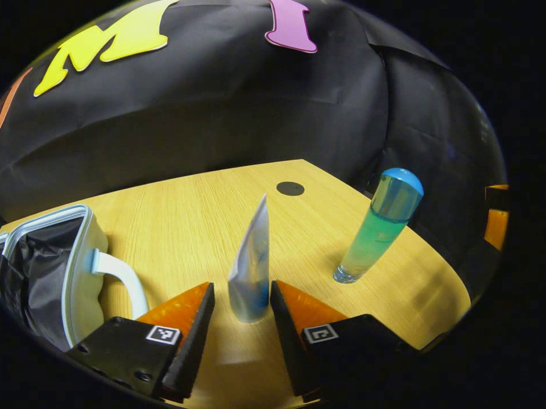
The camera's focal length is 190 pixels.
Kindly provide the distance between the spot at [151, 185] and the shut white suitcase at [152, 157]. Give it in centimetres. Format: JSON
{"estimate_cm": null}
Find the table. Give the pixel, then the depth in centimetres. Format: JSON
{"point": [179, 227], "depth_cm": 21.5}
